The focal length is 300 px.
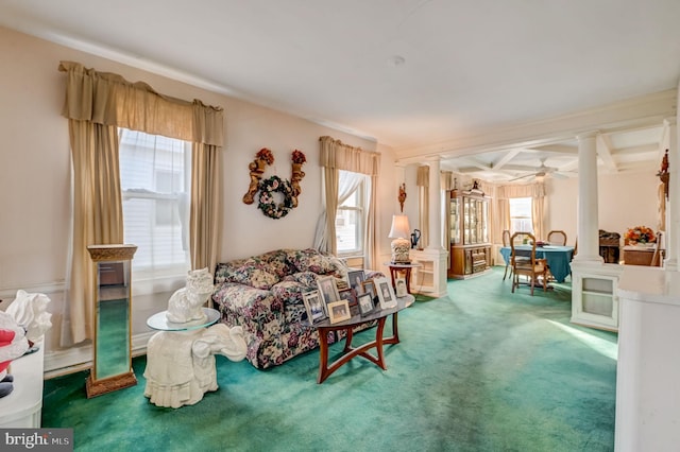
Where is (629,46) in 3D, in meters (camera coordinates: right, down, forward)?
(2.28, -1.42, 2.39)

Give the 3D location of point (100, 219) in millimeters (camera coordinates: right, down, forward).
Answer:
(-1943, -56, 2471)

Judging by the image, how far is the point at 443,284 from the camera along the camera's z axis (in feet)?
16.8

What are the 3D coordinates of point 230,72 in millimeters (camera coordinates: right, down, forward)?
(-1044, -1458, 2893)

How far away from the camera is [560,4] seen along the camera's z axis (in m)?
1.94

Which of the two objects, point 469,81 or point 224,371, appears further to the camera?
point 469,81

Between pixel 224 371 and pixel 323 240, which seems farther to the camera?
pixel 323 240

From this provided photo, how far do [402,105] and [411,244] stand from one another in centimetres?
267

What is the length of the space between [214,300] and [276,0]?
8.39 feet

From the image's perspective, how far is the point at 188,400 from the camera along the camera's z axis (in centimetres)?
203

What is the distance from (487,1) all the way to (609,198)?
7.48 metres

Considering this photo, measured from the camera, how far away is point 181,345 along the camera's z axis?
2074 mm

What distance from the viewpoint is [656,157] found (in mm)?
6074

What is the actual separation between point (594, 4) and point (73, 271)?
162 inches

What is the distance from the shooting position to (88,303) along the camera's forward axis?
2.45 metres

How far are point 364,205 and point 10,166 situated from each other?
13.0 ft

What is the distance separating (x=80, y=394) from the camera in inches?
83.6

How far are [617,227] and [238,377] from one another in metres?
8.57

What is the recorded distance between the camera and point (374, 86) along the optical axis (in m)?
3.16

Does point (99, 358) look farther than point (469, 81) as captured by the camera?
No

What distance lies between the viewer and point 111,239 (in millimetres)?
2504

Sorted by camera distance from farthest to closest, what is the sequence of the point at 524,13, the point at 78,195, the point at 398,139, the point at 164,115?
the point at 398,139
the point at 164,115
the point at 78,195
the point at 524,13

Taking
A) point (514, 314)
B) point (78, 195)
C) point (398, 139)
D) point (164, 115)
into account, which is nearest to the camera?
point (78, 195)
